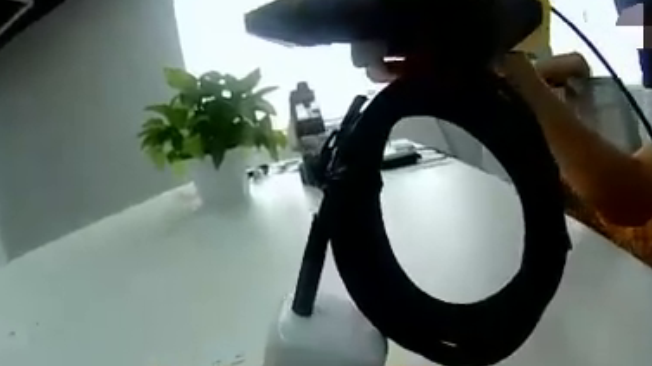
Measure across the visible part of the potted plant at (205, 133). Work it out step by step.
True size: about 30.4 cm
Edge pixels: (180, 169), (249, 73)
Size in the image = sqrt((249 - 180)^2 + (169 - 73)^2) = 118 px
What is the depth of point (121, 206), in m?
2.600
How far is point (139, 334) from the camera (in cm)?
30.0
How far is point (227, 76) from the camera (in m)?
0.909
